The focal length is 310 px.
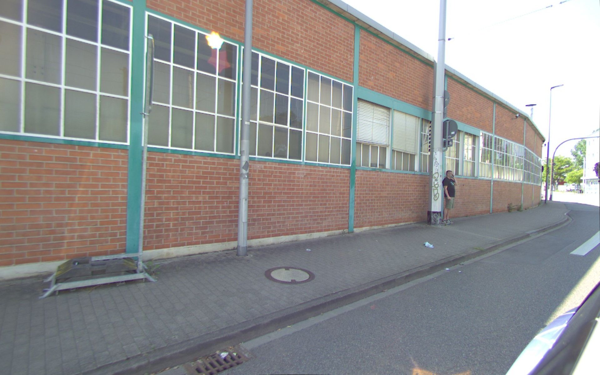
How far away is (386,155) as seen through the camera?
906 centimetres

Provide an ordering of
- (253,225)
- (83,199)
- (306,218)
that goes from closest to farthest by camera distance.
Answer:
(83,199)
(253,225)
(306,218)

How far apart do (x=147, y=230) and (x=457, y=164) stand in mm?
11548

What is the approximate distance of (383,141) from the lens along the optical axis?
8736 millimetres

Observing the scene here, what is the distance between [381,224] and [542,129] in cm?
2051

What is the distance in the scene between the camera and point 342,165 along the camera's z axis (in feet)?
24.7

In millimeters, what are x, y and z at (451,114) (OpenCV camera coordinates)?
(5667, -2451, 11323)

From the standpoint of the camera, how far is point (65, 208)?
13.4 feet

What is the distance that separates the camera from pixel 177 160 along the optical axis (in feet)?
16.4

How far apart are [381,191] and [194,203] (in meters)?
5.33

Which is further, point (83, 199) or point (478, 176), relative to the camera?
point (478, 176)

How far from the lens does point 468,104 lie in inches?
482

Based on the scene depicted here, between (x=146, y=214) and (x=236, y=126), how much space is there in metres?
2.11

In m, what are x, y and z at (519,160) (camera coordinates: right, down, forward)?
(12.04, -1.21, 16.69)

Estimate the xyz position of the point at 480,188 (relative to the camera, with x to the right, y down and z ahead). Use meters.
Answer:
(7.89, 0.18, 13.27)

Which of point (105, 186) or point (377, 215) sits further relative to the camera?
point (377, 215)

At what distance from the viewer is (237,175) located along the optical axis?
5612mm

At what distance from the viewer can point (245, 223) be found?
19.1 ft

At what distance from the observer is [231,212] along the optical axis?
5.66m

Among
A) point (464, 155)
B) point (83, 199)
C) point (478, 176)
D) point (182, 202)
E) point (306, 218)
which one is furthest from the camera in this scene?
point (464, 155)

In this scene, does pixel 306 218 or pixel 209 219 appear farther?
pixel 306 218

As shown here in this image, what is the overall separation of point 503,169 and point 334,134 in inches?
473

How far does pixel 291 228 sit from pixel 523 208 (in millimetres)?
16381
